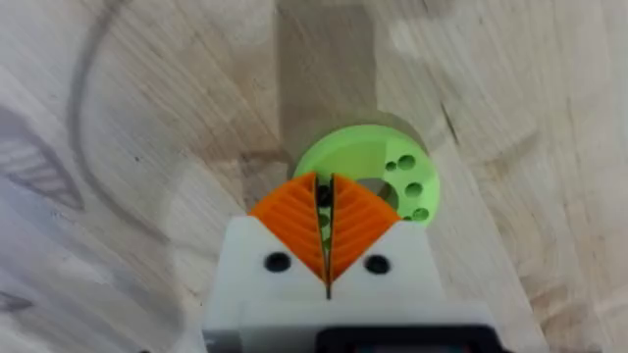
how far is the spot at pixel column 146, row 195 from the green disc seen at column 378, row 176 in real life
14.0 cm
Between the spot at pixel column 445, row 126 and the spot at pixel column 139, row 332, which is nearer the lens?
the spot at pixel column 445, row 126
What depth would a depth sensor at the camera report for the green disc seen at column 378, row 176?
20.3 cm
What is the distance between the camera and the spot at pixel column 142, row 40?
17.7 cm
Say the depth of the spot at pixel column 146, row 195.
21.9 cm
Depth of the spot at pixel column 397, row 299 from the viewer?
11.7 cm
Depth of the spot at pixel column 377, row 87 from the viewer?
19.8 cm
